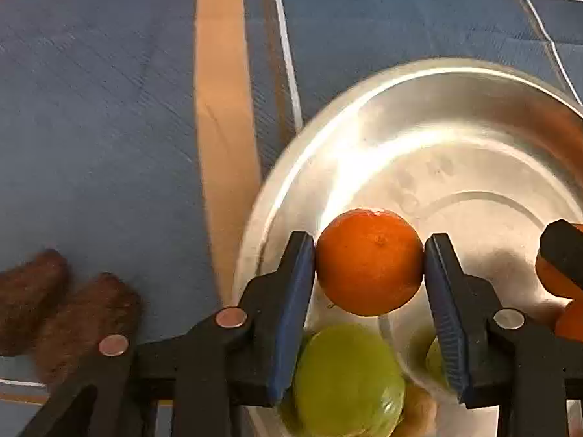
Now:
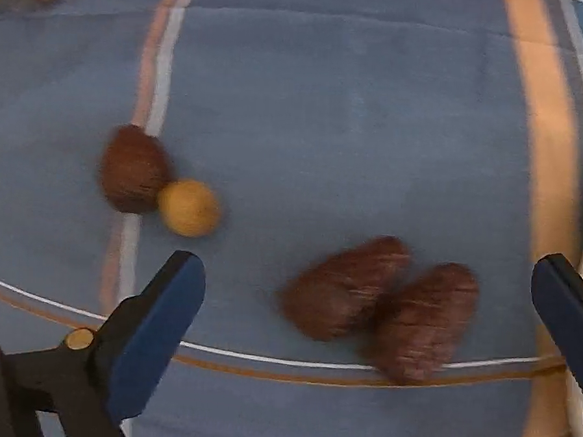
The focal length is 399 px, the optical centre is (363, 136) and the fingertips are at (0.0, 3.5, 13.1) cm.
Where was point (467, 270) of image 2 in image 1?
[120, 279]
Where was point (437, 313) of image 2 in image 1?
[69, 325]
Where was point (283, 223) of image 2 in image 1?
out of view
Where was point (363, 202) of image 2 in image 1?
[35, 219]
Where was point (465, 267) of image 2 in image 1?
[118, 276]
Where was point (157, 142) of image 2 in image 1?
out of view
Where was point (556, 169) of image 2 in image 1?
[230, 152]
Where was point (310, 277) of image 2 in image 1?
out of view
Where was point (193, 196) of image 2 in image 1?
out of view
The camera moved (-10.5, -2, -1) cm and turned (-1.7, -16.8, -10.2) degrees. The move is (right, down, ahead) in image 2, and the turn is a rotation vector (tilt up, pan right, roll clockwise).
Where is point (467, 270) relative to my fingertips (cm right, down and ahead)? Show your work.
In image 1: (120, 279)
Lens distortion: too large to triangulate
Estimated depth: about 15.5 cm
Right of the camera: about 4.3 cm
Down from the camera: about 5.6 cm
Offset = (right, down, depth) - fingertips = (4.3, 5.6, 15.5) - (0.0, 3.5, 13.1) = (4.3, 2.1, 2.4) cm
Would closing now pinch that exact spot? no
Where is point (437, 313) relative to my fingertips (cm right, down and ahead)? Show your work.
In image 1: (69, 325)
Lens distortion: too large to triangulate
Estimated depth: about 13.9 cm
Right of the camera: about 2.8 cm
Down from the camera: about 6.7 cm
Offset = (right, down, depth) - fingertips = (2.8, 6.7, 13.9) - (0.0, 3.5, 13.1) = (2.8, 3.2, 0.8) cm
Would closing now pinch that exact spot? no
